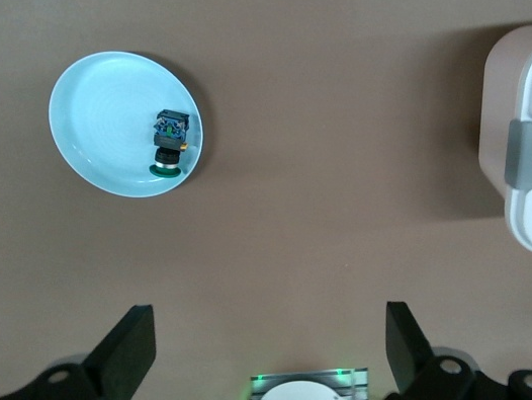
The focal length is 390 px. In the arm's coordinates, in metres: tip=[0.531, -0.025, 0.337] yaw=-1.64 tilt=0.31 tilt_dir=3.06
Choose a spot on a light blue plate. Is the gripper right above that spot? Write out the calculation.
Light blue plate: pixel (106, 101)
Going straight down, the gripper lands at: (289, 102)
Error right in the picture ~ -0.224 m
Error up in the picture ~ 0.008 m
Picture right, in the arm's axes = (cos(yaw), sin(yaw)) = (cos(-1.64), sin(-1.64)) = (-0.069, -0.998)
Picture up, in the arm's axes = (-sin(yaw), cos(yaw)) = (0.998, -0.069)
Move = error right * picture right + error up * picture up = -0.224 * (-0.069, -0.998) + 0.008 * (0.998, -0.069) = (0.023, 0.223) m
Goal = tip + move = (0.531, -0.025) + (0.023, 0.223) = (0.554, 0.198) m
Length of the move = sqrt(0.023**2 + 0.223**2) = 0.224 m
Lined up (within 0.02 m)? 0.224 >= 0.02, so no
